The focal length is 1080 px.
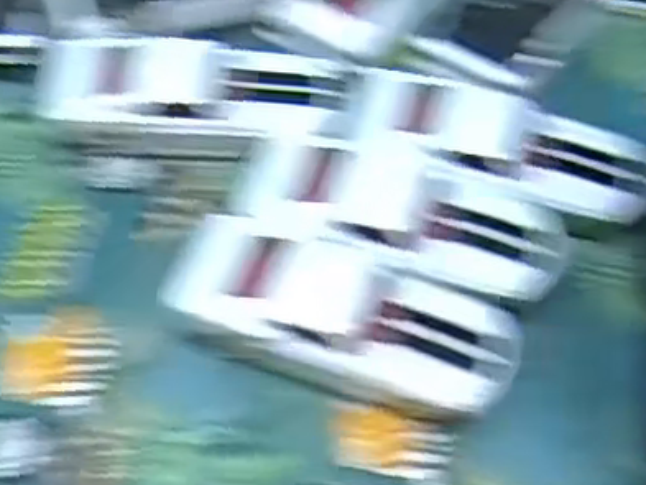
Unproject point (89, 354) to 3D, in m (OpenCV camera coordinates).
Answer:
(-0.097, 0.046, 0.445)

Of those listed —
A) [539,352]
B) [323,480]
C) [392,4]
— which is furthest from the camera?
[392,4]

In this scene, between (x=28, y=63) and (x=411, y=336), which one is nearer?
(x=411, y=336)

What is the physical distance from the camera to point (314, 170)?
0.47 metres

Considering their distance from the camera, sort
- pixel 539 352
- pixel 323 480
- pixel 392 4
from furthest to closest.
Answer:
pixel 392 4 > pixel 539 352 > pixel 323 480

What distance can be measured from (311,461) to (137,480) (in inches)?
2.66

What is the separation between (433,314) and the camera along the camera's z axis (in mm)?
434

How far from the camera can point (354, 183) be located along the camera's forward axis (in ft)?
1.53

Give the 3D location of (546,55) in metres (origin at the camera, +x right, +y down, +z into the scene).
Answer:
(0.107, -0.089, 0.513)

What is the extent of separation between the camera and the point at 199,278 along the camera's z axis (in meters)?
0.43

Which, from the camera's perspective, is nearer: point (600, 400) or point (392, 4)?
point (600, 400)

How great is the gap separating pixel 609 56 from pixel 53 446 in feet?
1.09

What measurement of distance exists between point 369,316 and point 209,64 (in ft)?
0.49

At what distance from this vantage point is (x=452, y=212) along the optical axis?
462mm

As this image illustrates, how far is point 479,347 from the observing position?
0.43m

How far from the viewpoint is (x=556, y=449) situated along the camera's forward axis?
17.02 inches

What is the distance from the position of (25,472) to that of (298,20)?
0.25 meters

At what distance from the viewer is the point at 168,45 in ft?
1.64

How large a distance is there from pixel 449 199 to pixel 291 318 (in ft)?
0.30

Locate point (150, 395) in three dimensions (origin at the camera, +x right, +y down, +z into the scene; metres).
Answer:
(-0.070, 0.062, 0.435)

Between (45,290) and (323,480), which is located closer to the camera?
(323,480)

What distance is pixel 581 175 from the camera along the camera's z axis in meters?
0.48

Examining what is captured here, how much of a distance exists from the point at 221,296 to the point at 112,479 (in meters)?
0.08
